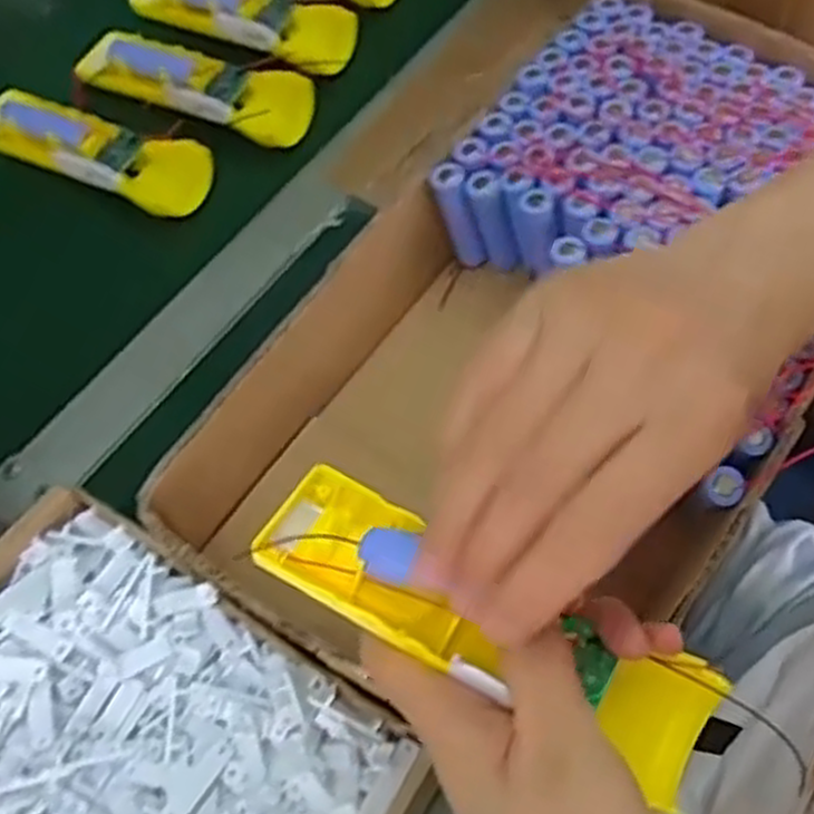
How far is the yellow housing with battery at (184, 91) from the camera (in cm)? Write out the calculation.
Edge pixels: (79, 61), (314, 118)
True span ≈ 15.9 cm
Span in the image = √((314 − 79)² + (118 − 61)²) = 242 px
Focal length ≈ 850 px
Depth = focal length × true span ÷ span in the image = 850 × 15.9 ÷ 242 = 55.8 cm
